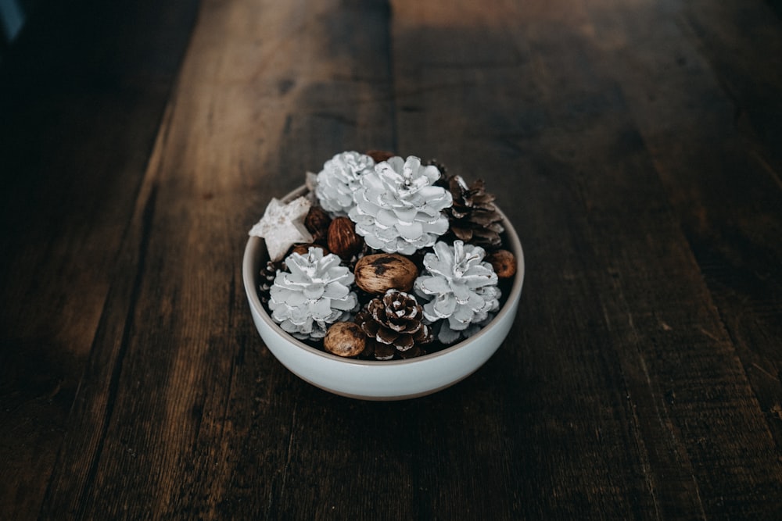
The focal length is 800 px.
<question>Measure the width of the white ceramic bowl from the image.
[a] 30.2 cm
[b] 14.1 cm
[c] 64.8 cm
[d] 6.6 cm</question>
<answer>[b] 14.1 cm</answer>
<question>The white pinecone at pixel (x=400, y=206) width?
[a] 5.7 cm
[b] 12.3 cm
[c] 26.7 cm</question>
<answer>[a] 5.7 cm</answer>
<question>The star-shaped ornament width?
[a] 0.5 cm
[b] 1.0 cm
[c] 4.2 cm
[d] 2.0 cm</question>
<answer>[c] 4.2 cm</answer>
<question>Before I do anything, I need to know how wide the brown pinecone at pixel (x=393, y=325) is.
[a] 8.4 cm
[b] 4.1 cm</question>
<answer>[b] 4.1 cm</answer>
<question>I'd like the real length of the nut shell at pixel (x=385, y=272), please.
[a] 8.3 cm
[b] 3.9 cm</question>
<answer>[b] 3.9 cm</answer>
